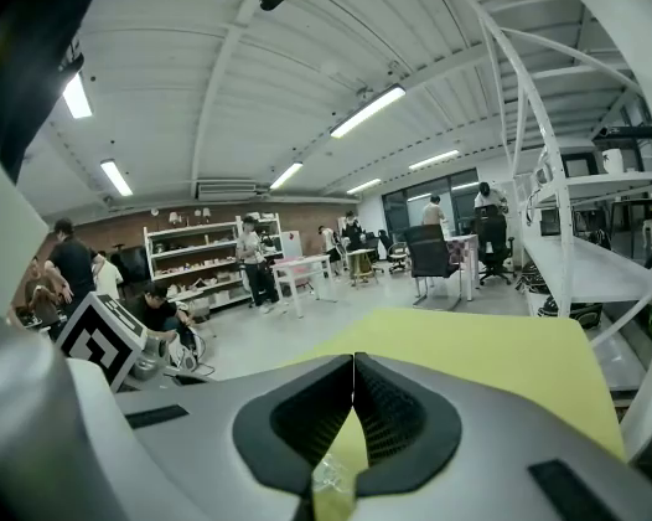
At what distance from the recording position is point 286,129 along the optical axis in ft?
8.651

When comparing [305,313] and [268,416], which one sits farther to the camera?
[305,313]

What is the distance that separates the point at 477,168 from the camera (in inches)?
138.45

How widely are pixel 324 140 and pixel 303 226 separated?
8.303 feet

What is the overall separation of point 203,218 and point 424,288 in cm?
453.6

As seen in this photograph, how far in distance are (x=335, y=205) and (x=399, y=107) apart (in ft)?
11.530

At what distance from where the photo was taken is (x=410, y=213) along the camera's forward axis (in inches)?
184.04

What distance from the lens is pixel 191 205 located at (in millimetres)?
3930

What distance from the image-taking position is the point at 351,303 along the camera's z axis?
278.6 centimetres

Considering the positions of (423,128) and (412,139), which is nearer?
(423,128)

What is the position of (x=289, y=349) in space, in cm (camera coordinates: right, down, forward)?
(-38.7, 89.5, 181.1)

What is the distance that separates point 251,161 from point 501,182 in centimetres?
555.1

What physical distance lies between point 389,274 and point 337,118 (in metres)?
3.239

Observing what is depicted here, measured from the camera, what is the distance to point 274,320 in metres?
2.715

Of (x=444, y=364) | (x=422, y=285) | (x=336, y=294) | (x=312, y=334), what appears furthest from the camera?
(x=336, y=294)

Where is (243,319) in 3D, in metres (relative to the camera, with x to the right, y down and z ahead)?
(-1.390, 0.970, 2.998)

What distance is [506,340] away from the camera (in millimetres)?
275

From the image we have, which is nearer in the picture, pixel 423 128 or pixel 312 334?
pixel 312 334

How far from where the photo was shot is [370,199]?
4.929m

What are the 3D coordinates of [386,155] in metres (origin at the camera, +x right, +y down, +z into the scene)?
(1.387, -2.546, 4.018)

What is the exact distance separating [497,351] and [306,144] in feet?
12.468

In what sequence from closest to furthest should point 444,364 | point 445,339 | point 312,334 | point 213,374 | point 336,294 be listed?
point 444,364 → point 445,339 → point 213,374 → point 312,334 → point 336,294

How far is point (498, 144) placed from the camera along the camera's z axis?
296.5 cm
